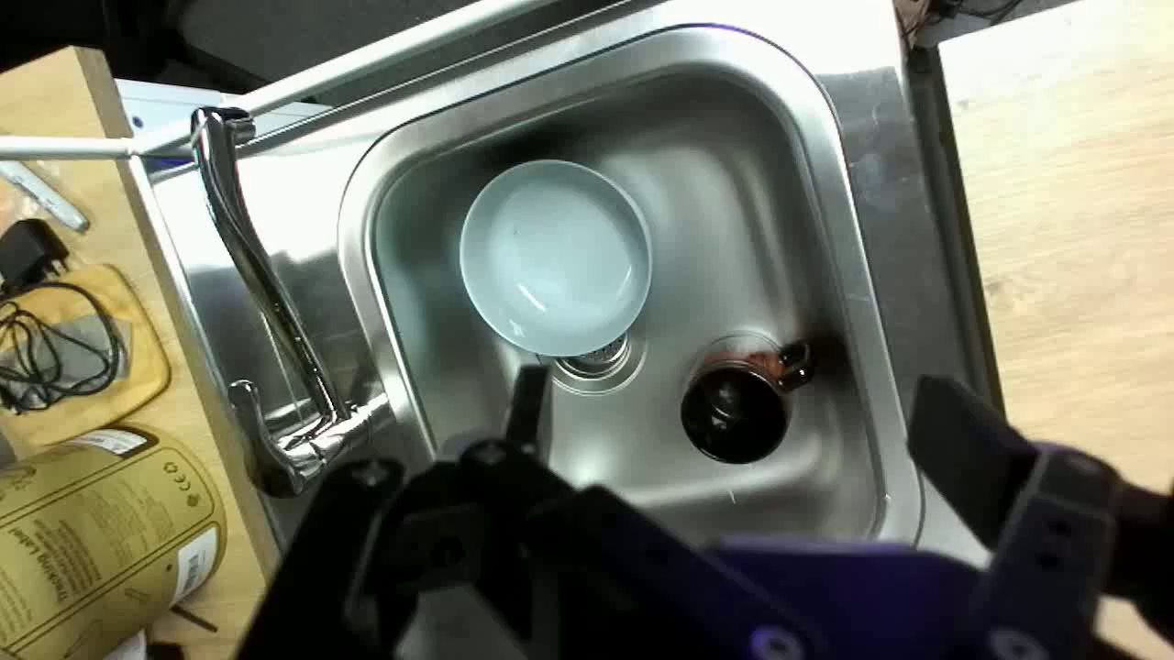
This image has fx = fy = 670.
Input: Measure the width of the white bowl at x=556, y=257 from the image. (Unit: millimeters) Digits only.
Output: 184
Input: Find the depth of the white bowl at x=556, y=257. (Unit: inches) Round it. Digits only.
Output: 26
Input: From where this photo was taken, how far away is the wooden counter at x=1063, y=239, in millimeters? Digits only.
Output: 453
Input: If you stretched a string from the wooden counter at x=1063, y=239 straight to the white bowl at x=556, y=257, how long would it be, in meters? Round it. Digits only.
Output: 0.41
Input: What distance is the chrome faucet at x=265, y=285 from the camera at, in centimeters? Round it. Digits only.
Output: 46
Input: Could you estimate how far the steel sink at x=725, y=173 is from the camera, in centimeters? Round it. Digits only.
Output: 61
